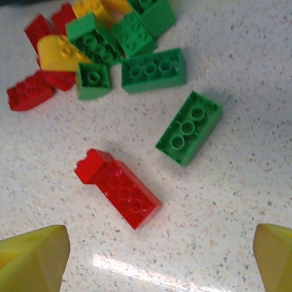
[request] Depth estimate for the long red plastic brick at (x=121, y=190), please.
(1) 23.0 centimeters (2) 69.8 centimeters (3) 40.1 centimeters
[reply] (1) 23.0 centimeters
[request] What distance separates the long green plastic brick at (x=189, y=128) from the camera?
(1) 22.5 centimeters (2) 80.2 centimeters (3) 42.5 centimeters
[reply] (1) 22.5 centimeters
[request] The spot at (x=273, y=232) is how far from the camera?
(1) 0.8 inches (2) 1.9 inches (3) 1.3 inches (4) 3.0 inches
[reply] (4) 3.0 inches
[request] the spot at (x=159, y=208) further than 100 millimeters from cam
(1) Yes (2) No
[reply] (1) Yes
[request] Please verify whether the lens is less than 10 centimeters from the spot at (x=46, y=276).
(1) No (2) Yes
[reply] (2) Yes
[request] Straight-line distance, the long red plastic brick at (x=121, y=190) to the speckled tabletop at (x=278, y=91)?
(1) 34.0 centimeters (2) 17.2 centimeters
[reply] (2) 17.2 centimeters
